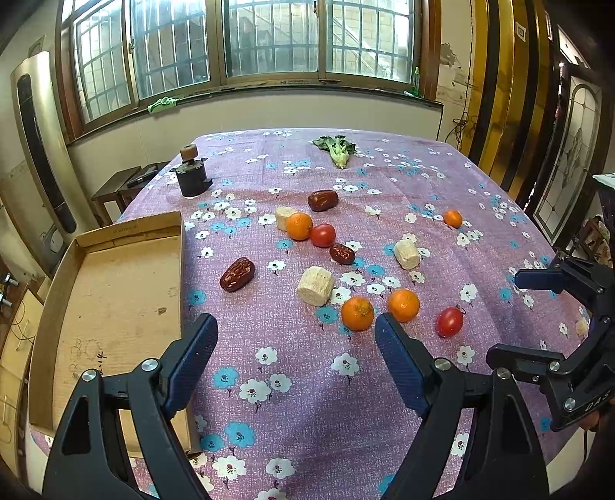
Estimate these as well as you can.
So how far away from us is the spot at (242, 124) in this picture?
1.235 m
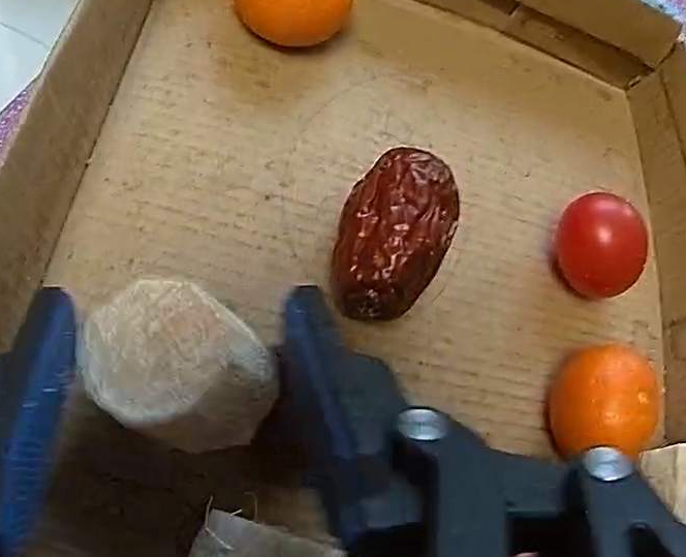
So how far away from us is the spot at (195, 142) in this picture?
0.164 m
